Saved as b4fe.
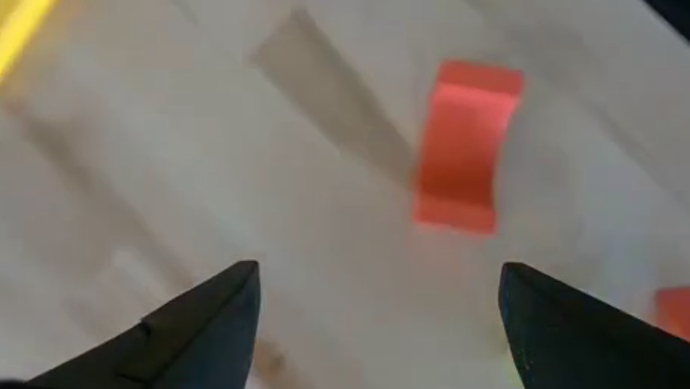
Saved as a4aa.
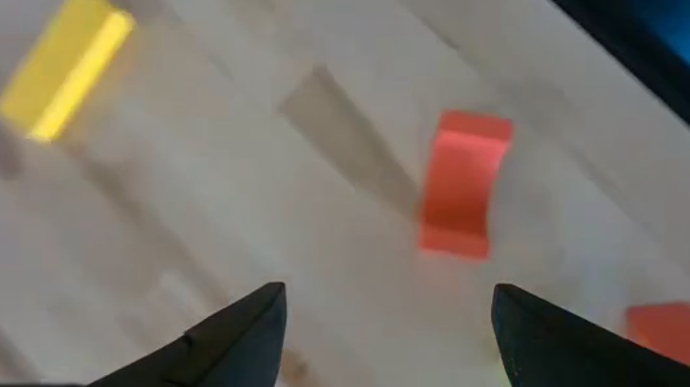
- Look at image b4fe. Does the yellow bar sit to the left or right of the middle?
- left
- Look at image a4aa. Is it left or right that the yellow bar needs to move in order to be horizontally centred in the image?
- right
